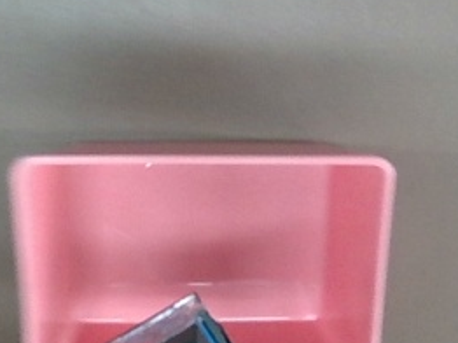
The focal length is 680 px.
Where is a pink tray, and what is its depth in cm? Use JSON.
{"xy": [268, 228], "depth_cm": 33.5}
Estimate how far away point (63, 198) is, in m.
0.310
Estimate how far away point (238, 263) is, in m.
0.340
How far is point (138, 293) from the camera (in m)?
0.340
